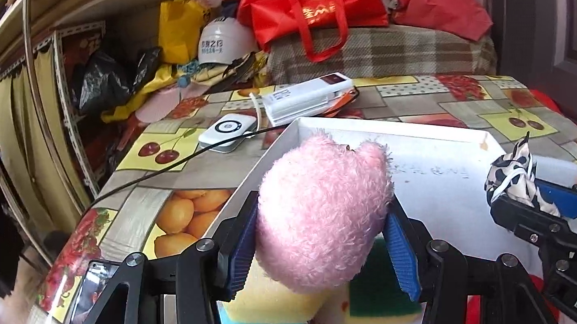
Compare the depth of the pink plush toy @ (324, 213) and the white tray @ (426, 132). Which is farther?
The white tray
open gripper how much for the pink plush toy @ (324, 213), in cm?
Around 5.3 centimeters
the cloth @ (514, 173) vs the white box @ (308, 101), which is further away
The white box
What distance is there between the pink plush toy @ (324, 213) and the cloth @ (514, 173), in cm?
Around 12.3 centimeters
